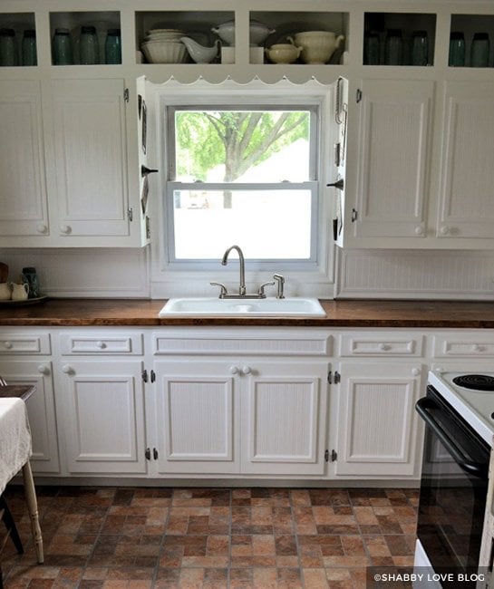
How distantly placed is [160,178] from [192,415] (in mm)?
1302

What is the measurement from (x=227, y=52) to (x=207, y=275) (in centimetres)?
116

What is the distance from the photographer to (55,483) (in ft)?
9.11

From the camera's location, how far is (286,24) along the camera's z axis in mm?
2824

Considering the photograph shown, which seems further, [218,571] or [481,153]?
[481,153]

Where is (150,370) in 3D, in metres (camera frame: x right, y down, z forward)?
(-0.47, 0.37, 2.62)

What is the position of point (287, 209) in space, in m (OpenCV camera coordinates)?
(0.23, -0.48, 3.07)

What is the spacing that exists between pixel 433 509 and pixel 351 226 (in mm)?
1442

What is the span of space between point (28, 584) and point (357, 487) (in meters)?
1.57

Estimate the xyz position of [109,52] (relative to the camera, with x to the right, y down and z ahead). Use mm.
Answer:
(-682, -1201, 2684)

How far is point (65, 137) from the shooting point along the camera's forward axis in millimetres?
2666

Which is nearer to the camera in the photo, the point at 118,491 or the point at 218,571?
the point at 218,571

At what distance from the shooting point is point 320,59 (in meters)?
2.71

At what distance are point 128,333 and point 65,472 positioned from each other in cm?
80

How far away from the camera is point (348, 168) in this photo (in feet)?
8.79

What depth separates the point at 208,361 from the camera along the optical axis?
2.61m

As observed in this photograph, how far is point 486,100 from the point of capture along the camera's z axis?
8.57ft

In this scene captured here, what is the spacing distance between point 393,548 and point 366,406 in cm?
63

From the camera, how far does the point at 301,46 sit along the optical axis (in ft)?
8.87

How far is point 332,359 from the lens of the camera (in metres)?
2.61

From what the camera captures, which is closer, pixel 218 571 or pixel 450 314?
pixel 218 571
